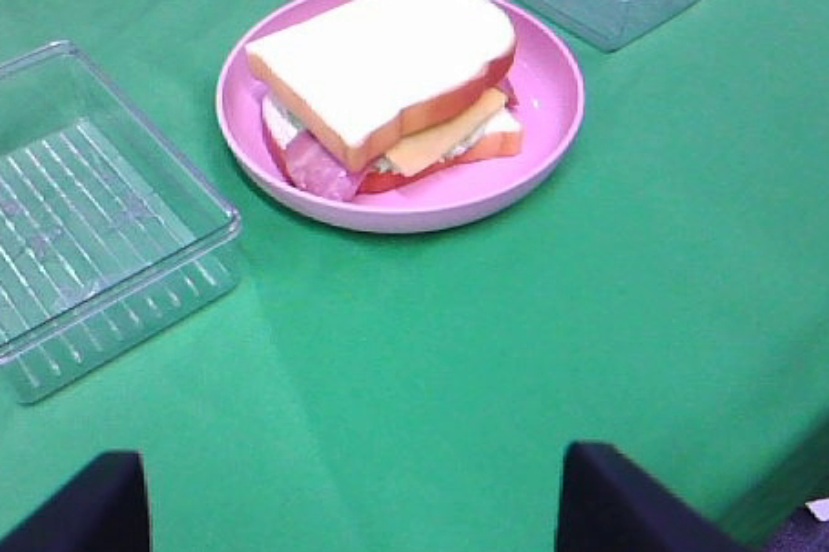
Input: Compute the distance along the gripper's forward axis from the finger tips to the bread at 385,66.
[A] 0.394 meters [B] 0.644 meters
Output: [A] 0.394 meters
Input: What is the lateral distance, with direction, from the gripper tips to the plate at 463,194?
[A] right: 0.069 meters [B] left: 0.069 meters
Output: [A] right: 0.069 meters
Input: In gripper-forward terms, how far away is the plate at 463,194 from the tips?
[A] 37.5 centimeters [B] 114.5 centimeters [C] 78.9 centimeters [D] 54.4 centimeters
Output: [A] 37.5 centimeters
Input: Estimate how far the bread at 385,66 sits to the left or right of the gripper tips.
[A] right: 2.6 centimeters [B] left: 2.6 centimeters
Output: [A] right: 2.6 centimeters
